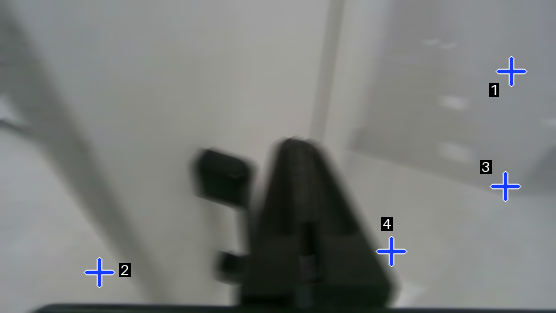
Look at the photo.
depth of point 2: 80.6 cm
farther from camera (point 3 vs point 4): point 3
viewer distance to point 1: 83.4 cm
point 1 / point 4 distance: 64.4 cm
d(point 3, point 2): 137.8 cm
